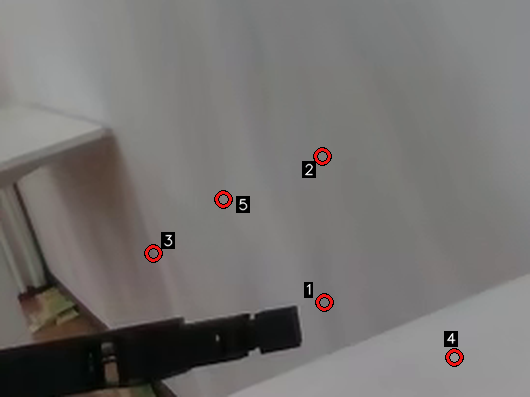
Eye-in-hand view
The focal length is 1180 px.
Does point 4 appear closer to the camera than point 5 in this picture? Yes
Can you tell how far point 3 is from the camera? 6.9 feet
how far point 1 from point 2 0.7 feet
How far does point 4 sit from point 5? 2.8 feet
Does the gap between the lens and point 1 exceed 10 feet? No
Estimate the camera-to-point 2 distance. 4.1 feet
